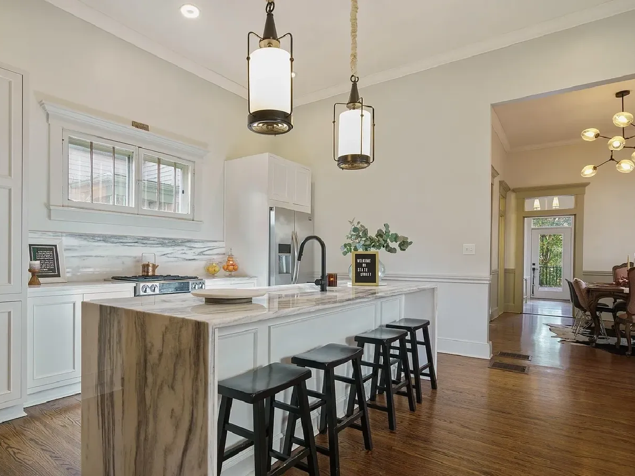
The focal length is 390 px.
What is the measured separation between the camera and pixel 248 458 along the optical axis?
74.6 inches

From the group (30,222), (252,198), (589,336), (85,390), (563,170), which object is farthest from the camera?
(563,170)

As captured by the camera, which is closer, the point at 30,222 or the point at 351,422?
the point at 351,422

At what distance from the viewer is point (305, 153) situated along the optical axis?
224 inches

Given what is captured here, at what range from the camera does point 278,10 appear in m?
3.70

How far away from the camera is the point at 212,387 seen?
4.32ft

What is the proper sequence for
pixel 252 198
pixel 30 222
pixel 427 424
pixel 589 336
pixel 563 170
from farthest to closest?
pixel 563 170
pixel 589 336
pixel 252 198
pixel 30 222
pixel 427 424

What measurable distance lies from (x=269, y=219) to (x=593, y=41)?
3731 millimetres

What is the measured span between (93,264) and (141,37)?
2.42 metres

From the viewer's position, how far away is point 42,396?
282 cm

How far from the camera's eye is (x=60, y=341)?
2879 mm

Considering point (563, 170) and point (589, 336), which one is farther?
point (563, 170)

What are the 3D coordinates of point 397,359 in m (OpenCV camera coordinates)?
(0.59, 0.91, 2.93)

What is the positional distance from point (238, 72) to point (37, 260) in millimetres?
3192

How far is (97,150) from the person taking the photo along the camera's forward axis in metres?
3.72

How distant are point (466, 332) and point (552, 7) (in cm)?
337

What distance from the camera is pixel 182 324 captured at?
138cm

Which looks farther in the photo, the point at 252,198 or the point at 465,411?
the point at 252,198

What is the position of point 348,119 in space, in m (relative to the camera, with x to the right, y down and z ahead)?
(0.20, -0.78, 2.57)

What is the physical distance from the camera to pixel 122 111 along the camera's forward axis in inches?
153

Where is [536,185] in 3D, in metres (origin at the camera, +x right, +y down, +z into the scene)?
(4.26, -1.02, 7.74)

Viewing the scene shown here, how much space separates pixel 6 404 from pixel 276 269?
109 inches

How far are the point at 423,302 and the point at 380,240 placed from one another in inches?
32.4
